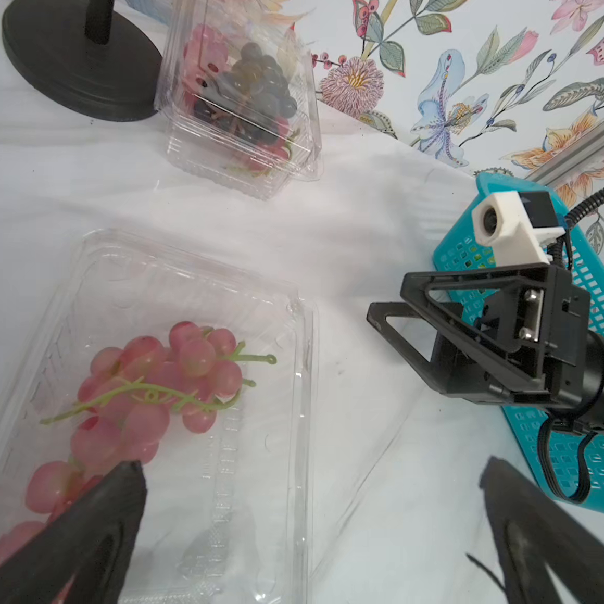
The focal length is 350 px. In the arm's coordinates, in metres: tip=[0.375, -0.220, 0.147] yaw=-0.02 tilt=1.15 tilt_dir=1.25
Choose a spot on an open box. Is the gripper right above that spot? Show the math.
Open box: pixel (302, 357)
Going straight down, the gripper lands at: (178, 507)
Offset right in the image ≈ 0.075 m
Offset up in the image ≈ 0.097 m
Image right, in the arm's axes = (cos(yaw), sin(yaw)) = (cos(-0.02), sin(-0.02)) = (1.000, -0.020)
Image up, in the arm's axes = (-sin(yaw), cos(yaw)) = (0.020, 1.000)
Move = offset right × image right + offset up × image up = 0.075 × (1.000, -0.020) + 0.097 × (0.020, 1.000) = (0.077, 0.096) m
Target = tip + move = (0.375, -0.220) + (0.077, 0.096) = (0.452, -0.124) m
Length of the move = √(0.077² + 0.096²) = 0.123 m
Lined up (within 0.02 m)? 0.123 ≥ 0.02, so no
